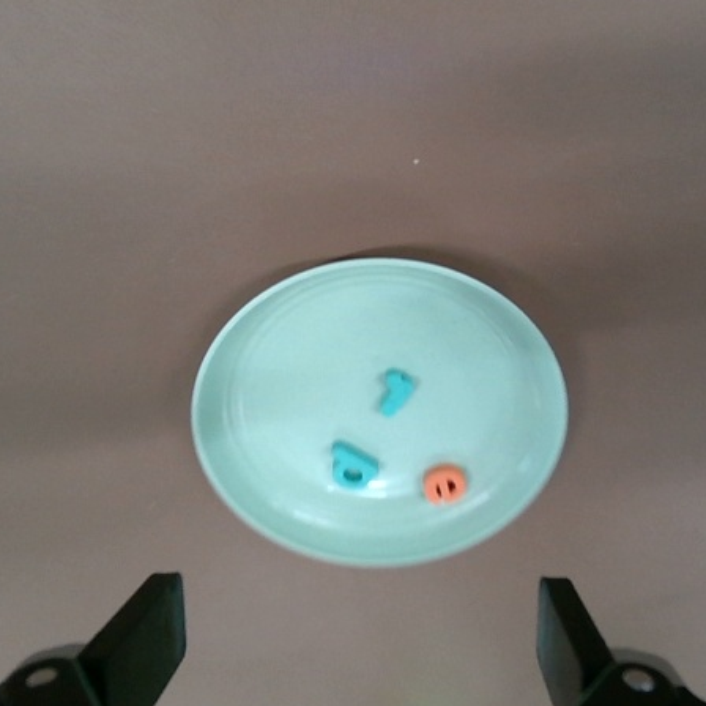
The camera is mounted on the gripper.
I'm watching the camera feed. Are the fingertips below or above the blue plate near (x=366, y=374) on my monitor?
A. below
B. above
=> A. below
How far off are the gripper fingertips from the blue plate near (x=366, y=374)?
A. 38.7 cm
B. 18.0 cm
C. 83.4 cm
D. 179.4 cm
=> B. 18.0 cm
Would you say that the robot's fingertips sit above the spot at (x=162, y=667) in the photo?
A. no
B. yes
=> B. yes
